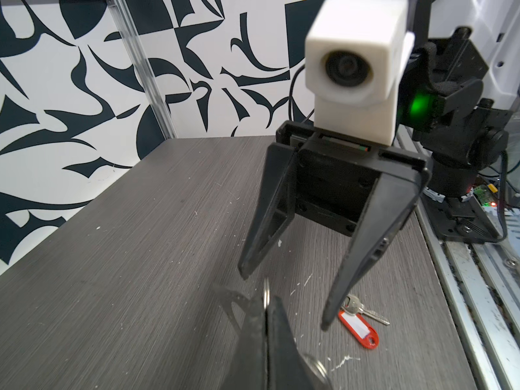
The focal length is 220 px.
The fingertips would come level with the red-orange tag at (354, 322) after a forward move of 9.2 centimeters.
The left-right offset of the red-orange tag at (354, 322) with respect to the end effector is 10.4 centimeters right.
